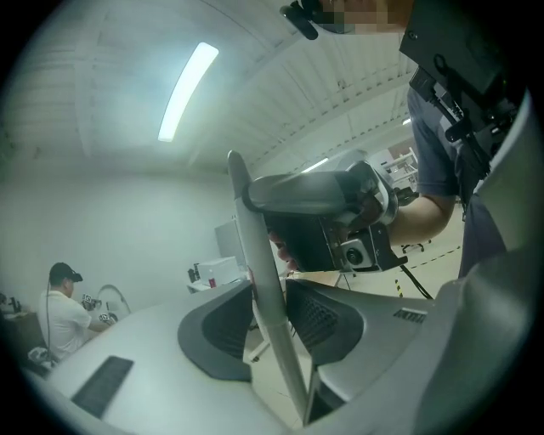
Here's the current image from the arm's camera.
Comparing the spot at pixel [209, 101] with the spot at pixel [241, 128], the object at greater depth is the spot at pixel [241, 128].
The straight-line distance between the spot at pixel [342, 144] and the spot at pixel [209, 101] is 3.50 meters.
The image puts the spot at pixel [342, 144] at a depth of 3.14 meters.
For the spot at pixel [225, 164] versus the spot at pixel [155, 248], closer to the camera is the spot at pixel [155, 248].
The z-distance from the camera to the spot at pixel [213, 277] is 1.12 meters.
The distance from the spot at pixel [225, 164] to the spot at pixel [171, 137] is 1.63 meters.
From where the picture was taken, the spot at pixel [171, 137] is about 1.17 meters away.
